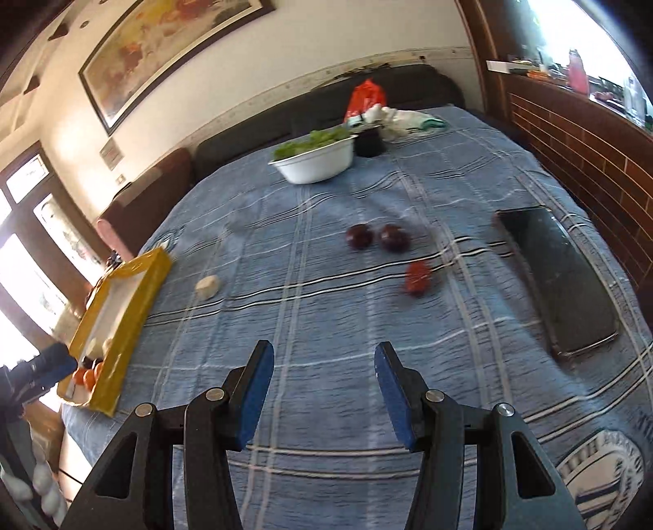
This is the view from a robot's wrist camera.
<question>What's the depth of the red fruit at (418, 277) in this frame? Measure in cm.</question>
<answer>The depth is 18.8 cm.</answer>
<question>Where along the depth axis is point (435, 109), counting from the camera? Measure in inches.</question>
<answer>Somewhere near 19.8 in.</answer>
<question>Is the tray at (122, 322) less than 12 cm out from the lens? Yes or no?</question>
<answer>no</answer>
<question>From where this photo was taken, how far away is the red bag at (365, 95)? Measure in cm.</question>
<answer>It's 85.0 cm away.</answer>
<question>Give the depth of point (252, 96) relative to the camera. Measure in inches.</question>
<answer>54.4 in or so.</answer>
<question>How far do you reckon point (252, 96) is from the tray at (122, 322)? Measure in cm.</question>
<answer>I'd say 178.3 cm.</answer>
